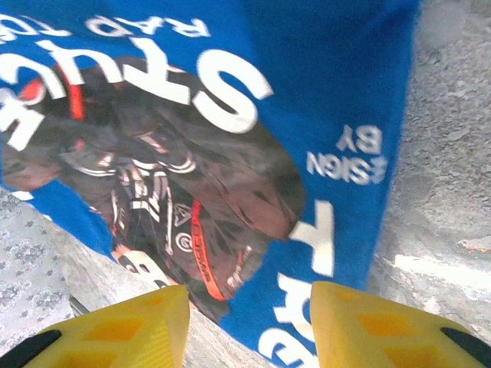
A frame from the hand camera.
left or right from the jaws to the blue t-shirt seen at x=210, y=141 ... left
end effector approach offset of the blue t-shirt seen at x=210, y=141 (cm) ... 4.6
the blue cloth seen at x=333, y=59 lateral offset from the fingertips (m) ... 0.025 to the right
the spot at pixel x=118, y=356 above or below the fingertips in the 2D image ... below
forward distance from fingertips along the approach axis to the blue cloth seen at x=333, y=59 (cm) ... 2.7
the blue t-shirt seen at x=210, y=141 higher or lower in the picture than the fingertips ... higher
